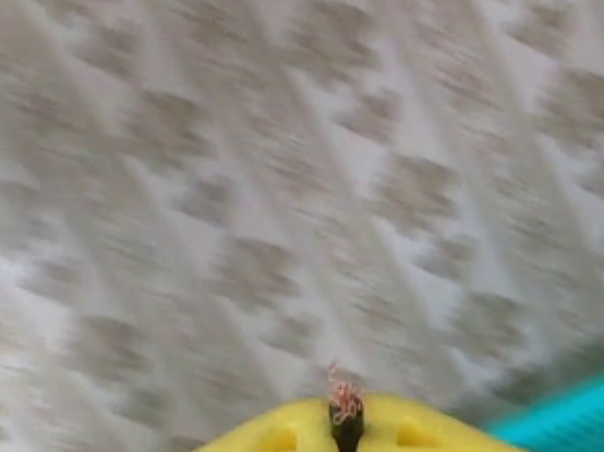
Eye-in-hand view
depth from camera for the spot at (x=211, y=194)
A rough figure will do. Answer: About 63 centimetres from the camera.
For this photo, is the spot at (x=430, y=23) or the spot at (x=261, y=280) closer to the camera? Answer: That's the spot at (x=430, y=23).
which one is more distant the spot at (x=540, y=130) or the spot at (x=240, y=384) Answer: Looks like the spot at (x=240, y=384).
Looking at this photo, what's the depth of the spot at (x=173, y=267)? A rough figure will do. Answer: I'd estimate 65 centimetres.
What's the distance between the spot at (x=173, y=267) and the spot at (x=261, y=280)? A rough figure will do. Answer: Around 7 centimetres, point to point.
Could you estimate how far the spot at (x=90, y=13) is from the camera? A rough figure will do. Answer: It's roughly 57 centimetres from the lens.
how far between the spot at (x=540, y=130) and the spot at (x=240, y=384)
A rough figure will do. Answer: The distance is about 32 centimetres.
What's the distance between the spot at (x=211, y=194) and the spot at (x=430, y=23)? A rough figure will do. Answer: 21 centimetres
